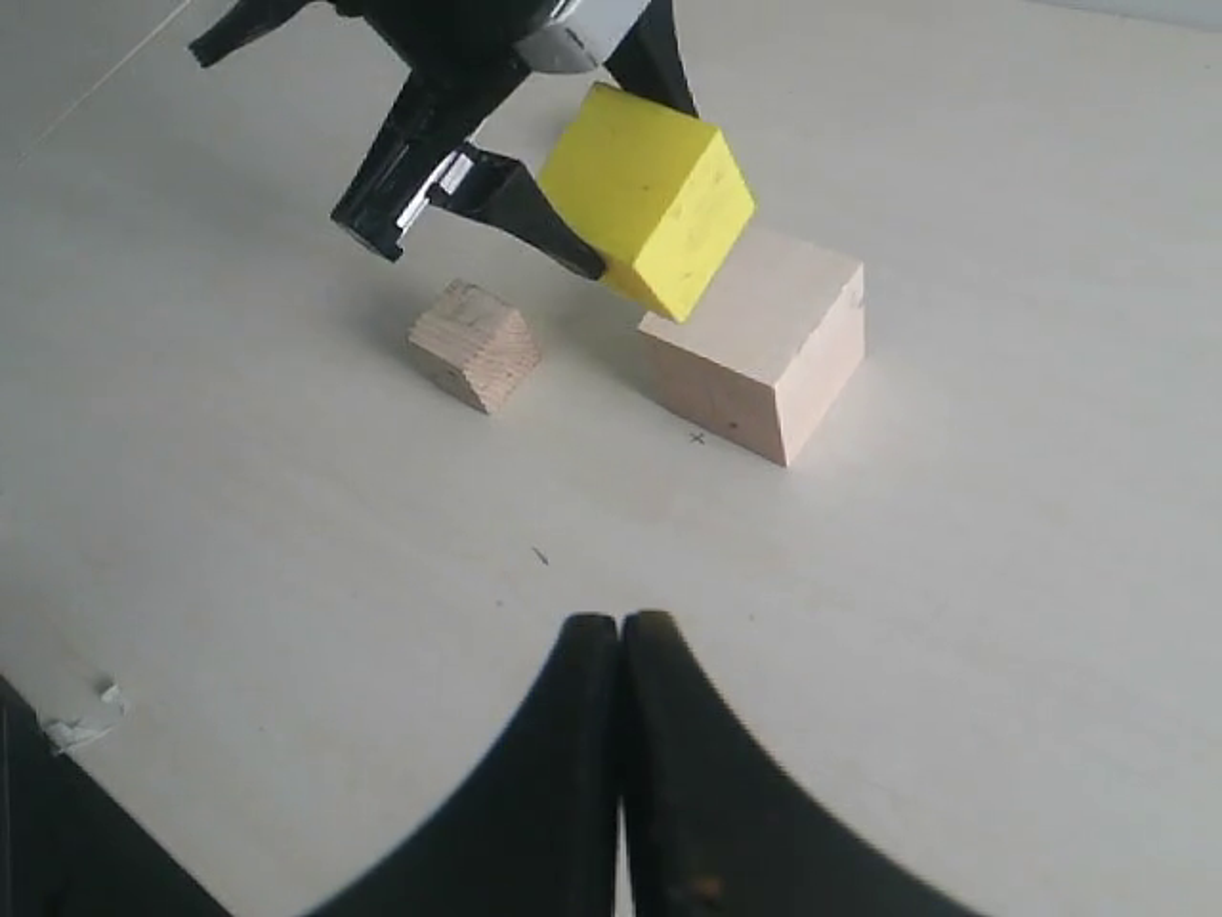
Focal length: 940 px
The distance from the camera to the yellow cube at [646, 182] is 36.7 cm.
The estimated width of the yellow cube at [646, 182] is 8.3 cm.
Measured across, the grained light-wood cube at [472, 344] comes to 6.7 cm.
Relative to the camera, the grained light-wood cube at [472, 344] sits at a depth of 52.3 cm.
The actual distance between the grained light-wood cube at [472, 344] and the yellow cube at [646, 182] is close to 18.7 cm.
